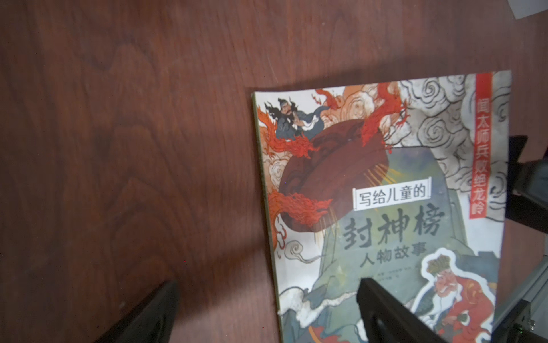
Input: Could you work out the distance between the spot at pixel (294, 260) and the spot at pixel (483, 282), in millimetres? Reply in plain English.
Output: Straight-line distance, the spot at pixel (294, 260) to the spot at pixel (483, 282): 152 mm.
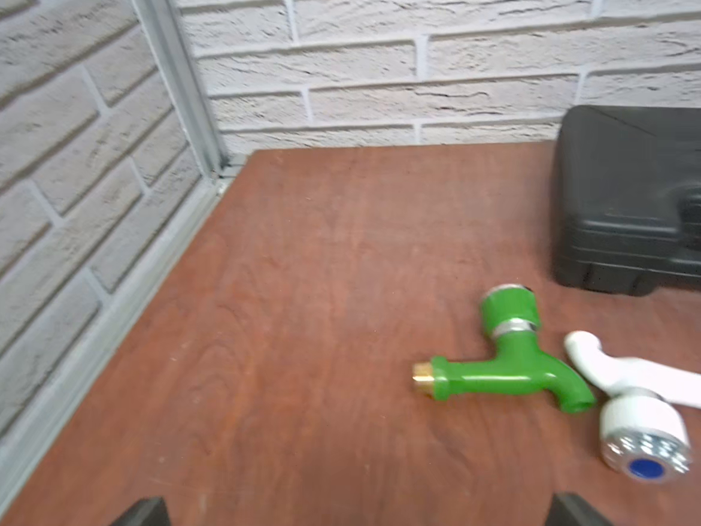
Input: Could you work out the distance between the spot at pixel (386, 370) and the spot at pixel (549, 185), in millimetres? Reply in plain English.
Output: Straight-line distance, the spot at pixel (386, 370) to the spot at pixel (549, 185): 287 mm.
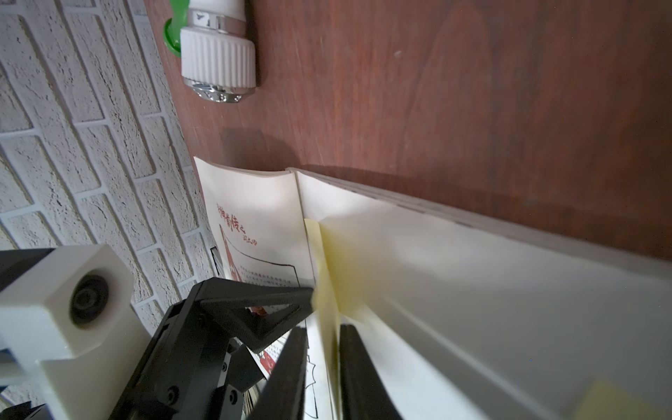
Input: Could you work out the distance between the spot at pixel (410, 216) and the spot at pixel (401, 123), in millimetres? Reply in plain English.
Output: Straight-line distance, the spot at pixel (410, 216) to the spot at pixel (401, 123): 29 mm.
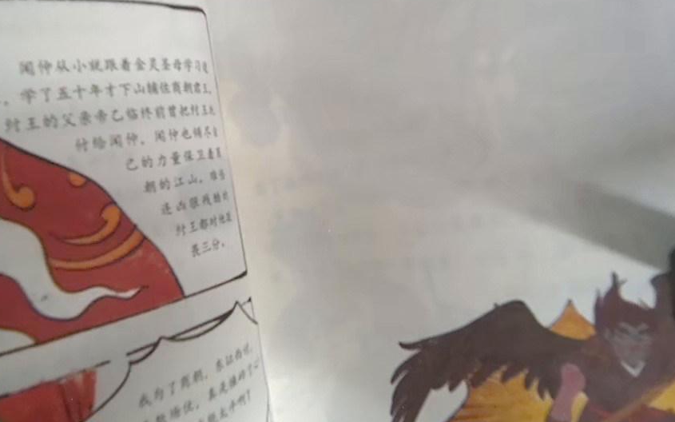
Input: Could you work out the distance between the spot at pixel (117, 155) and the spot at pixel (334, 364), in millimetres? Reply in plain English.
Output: Straight-line distance, the spot at pixel (117, 155) to the spot at pixel (334, 364): 94 mm.
